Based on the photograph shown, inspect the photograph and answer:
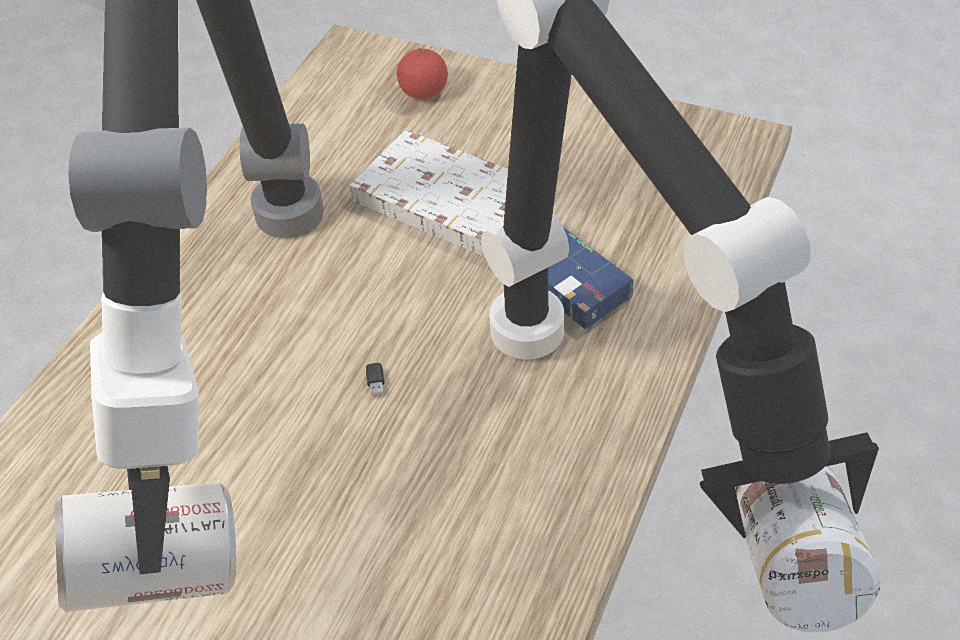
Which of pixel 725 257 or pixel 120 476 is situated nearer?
pixel 725 257

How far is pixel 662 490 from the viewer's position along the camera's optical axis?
7.033ft

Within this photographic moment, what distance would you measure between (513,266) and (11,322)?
5.725 feet

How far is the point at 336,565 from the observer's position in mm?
1028

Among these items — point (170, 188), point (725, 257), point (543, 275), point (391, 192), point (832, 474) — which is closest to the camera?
point (170, 188)

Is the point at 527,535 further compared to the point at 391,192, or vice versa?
the point at 391,192

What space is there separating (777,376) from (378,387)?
464mm

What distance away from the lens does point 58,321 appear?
8.156ft

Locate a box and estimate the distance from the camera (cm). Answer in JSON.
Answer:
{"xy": [434, 189], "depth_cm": 130.2}

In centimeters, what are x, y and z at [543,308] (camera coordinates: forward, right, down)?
(114.3, 6.1, -1.1)

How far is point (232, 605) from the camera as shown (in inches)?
39.67

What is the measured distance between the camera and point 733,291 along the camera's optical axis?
76.0 cm

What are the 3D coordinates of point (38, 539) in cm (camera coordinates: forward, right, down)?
(106.0, -39.2, 19.5)

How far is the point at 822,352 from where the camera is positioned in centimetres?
233.5

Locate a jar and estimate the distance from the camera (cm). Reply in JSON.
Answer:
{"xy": [808, 552], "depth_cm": 81.3}

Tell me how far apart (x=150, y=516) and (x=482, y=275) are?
1.916 ft

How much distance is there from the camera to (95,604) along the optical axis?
759 millimetres

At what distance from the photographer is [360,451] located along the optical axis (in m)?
1.106

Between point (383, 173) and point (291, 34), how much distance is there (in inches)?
75.91
